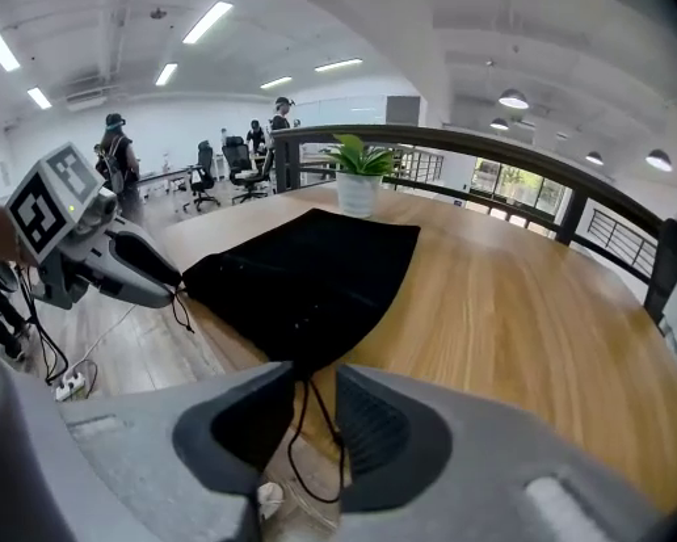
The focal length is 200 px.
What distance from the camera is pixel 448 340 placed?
180 mm

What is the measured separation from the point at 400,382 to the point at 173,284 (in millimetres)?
256

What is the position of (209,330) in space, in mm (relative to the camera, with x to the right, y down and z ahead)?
(-125, 59, 166)

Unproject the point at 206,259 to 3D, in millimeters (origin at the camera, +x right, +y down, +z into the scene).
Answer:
(-168, -15, 221)

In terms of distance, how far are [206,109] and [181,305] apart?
248.66 inches

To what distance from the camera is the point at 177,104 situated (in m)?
3.071

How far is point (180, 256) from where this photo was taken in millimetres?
267

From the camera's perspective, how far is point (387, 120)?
13.274 ft

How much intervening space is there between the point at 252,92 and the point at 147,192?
405.3 centimetres

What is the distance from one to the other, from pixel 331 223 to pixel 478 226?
40.0 cm

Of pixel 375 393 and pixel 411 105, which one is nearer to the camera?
pixel 375 393

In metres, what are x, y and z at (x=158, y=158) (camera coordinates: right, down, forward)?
(-4.383, -2.840, 3.316)

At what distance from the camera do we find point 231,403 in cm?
5.7

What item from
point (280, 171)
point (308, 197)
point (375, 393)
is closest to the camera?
point (375, 393)

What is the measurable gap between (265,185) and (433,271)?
4358 millimetres

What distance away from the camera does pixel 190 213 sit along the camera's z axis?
2752 mm

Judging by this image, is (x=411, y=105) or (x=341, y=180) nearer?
(x=341, y=180)

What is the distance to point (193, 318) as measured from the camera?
175 mm

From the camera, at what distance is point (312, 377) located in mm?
140

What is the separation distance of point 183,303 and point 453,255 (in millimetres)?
410

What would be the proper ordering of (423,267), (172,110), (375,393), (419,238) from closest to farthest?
1. (375,393)
2. (423,267)
3. (419,238)
4. (172,110)

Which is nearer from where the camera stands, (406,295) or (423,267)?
(406,295)

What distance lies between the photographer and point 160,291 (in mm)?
161
